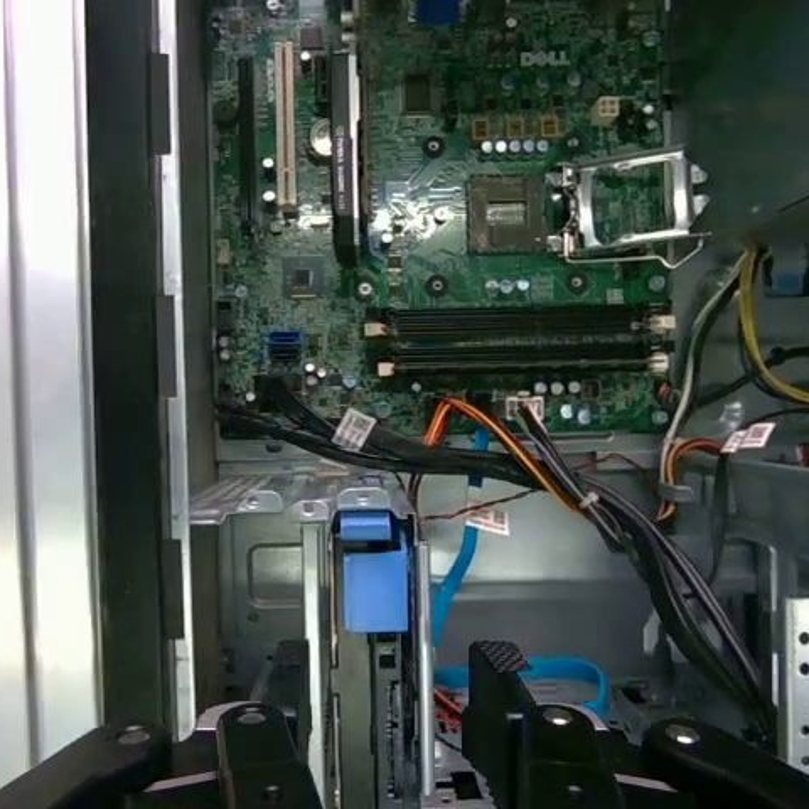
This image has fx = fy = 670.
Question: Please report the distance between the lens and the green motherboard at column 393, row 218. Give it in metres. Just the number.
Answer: 0.359

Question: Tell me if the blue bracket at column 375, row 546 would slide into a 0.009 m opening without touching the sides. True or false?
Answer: false

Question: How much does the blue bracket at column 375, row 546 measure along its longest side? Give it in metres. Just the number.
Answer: 0.041

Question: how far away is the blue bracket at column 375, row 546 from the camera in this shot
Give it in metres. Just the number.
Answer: 0.225

